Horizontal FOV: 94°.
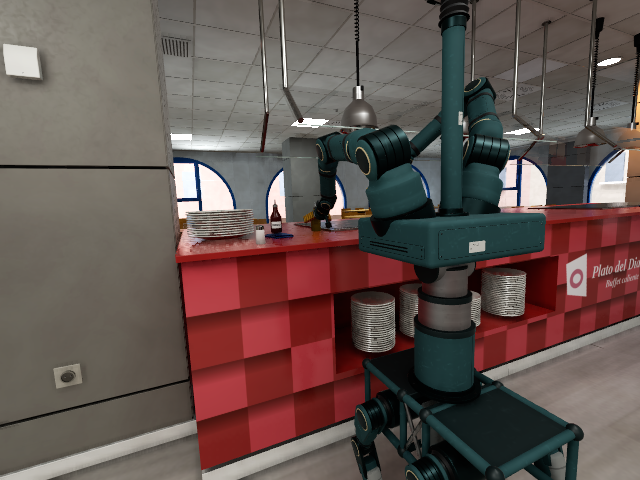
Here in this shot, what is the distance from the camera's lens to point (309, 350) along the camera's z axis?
46.60 inches

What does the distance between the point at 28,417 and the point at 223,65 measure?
338.2 cm

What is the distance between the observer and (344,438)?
1320 millimetres

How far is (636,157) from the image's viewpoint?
3.796 m

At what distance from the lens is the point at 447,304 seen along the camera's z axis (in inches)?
30.67

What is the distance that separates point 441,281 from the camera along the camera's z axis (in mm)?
789

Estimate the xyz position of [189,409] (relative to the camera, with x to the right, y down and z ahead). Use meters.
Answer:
(-0.596, 0.774, 1.370)

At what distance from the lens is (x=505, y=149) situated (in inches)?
32.79

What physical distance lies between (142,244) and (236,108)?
417.9 cm

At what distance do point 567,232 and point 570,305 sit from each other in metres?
0.472

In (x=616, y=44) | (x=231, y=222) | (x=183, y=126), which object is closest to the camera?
(x=231, y=222)

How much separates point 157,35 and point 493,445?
185.4 centimetres

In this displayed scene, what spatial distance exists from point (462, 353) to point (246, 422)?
0.815 meters

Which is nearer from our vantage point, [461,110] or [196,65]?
[461,110]

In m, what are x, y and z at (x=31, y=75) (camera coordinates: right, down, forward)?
(-0.988, -0.563, 1.027)

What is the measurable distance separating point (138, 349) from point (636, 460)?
2025 millimetres

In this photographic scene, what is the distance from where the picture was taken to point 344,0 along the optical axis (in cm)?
231.5

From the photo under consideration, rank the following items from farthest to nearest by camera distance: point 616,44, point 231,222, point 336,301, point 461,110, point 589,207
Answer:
point 616,44, point 589,207, point 336,301, point 231,222, point 461,110

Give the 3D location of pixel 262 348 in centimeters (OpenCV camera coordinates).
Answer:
(-21.2, 40.0, 110.6)

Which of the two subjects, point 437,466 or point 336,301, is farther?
point 336,301

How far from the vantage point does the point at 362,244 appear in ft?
2.828

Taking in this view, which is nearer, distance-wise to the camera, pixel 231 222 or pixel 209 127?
pixel 231 222

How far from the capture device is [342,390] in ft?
4.146
